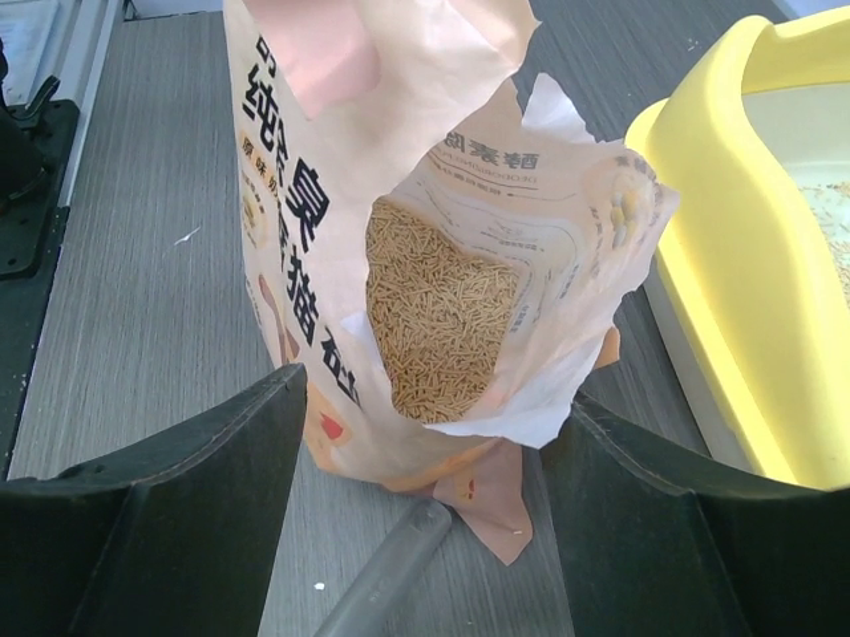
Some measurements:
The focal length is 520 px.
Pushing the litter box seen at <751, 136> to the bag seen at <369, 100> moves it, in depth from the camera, closer
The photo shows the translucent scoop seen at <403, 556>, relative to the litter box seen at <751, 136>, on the left.
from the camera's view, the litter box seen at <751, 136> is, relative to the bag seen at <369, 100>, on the right.
